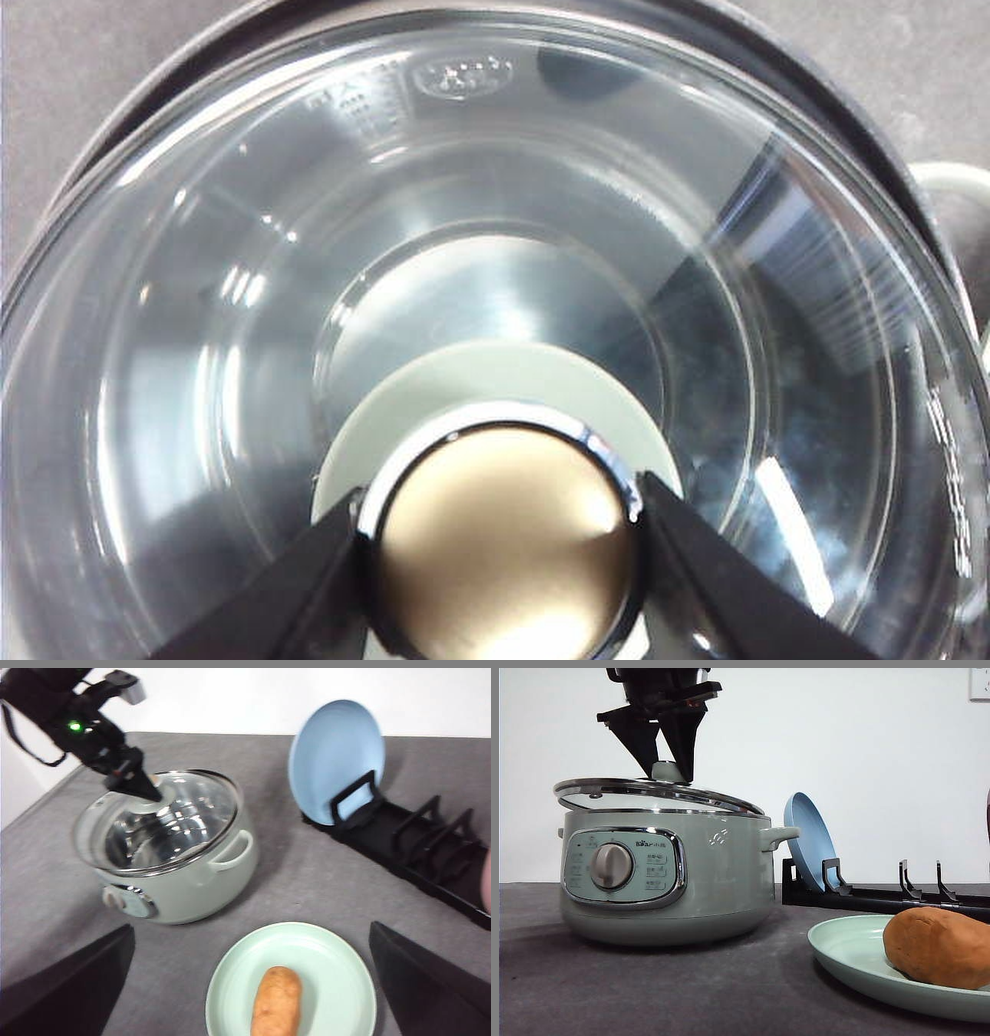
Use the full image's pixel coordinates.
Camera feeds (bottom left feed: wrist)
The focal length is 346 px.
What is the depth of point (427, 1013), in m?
0.090
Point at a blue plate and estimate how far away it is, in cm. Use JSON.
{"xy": [337, 749], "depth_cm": 59.0}
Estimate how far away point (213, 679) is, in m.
0.867
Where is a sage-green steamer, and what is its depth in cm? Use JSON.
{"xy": [208, 891], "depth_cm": 48.1}
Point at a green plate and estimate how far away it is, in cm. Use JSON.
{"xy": [330, 975], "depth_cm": 43.7}
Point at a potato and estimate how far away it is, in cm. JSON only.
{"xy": [276, 1001], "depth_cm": 38.2}
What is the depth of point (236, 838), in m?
0.479
